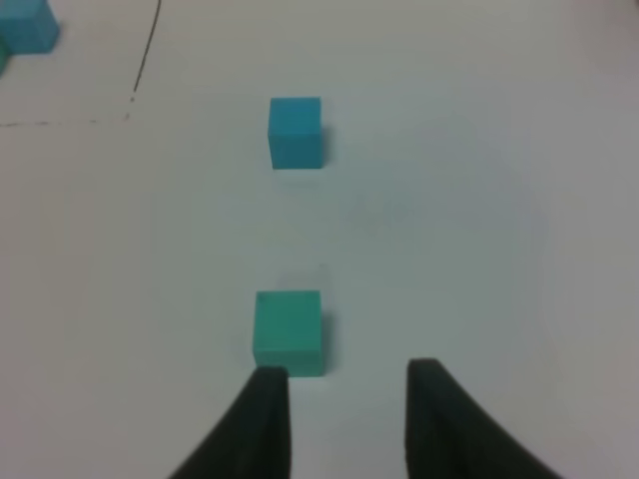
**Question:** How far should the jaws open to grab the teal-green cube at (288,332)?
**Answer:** 41 mm

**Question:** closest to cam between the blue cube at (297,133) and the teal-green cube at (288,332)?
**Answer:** the teal-green cube

